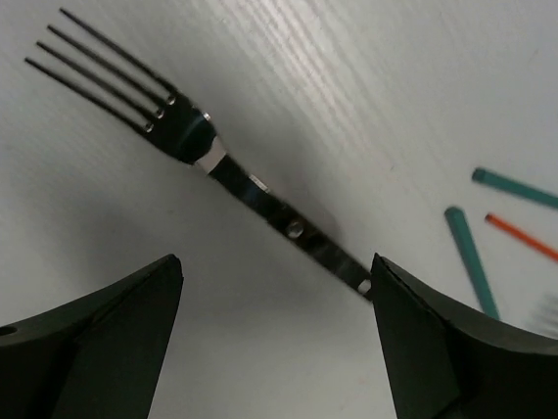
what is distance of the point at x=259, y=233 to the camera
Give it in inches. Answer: 6.9 in or so.
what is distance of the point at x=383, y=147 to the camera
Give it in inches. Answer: 6.6 in or so.
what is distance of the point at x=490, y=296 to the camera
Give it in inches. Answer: 8.0 in or so.
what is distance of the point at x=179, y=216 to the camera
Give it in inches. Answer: 6.6 in or so.
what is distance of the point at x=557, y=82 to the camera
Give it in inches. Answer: 6.5 in or so.
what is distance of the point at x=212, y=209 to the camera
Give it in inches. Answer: 6.6 in or so.
